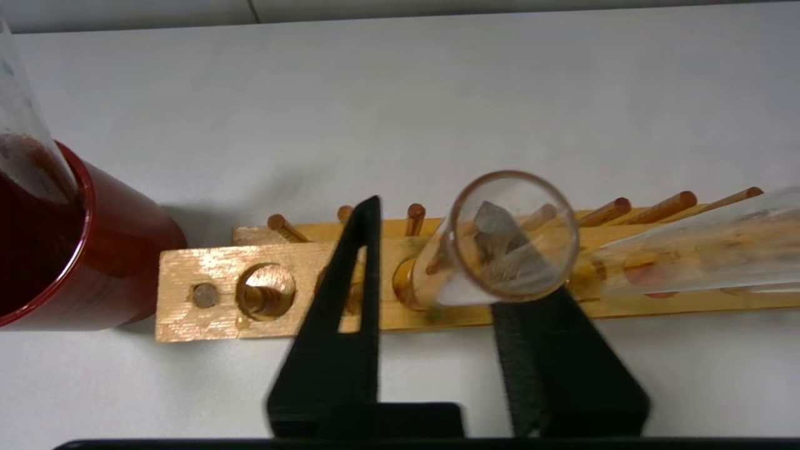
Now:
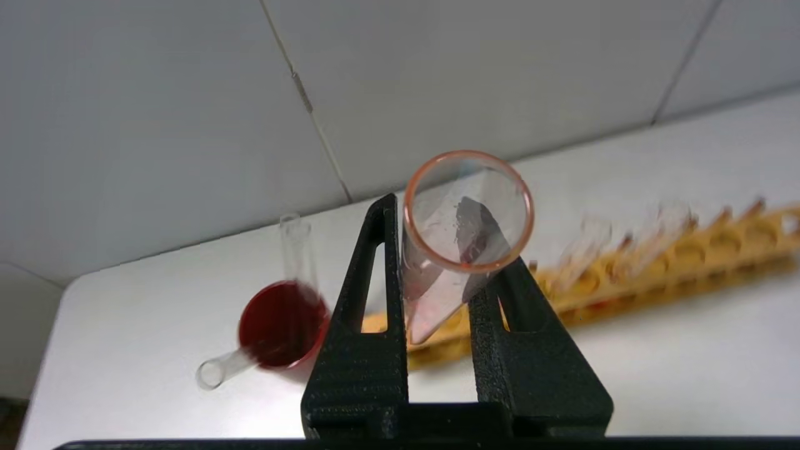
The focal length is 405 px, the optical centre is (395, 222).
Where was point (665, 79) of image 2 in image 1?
out of view
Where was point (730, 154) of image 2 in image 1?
out of view
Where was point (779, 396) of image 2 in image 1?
out of view
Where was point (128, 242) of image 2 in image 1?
out of view
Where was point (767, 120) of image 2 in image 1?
out of view
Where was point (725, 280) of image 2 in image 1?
out of view
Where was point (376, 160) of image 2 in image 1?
out of view
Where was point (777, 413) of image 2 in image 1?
out of view
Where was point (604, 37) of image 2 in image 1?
out of view
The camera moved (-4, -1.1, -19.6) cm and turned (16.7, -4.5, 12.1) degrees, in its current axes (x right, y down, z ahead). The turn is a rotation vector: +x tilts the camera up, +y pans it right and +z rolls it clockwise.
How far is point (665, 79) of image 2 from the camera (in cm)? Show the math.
In image 1: out of view, so can't triangulate
Depth by eye: about 47.0 cm
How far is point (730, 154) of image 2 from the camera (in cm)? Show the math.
In image 1: out of view, so can't triangulate
Depth by eye: about 48.3 cm
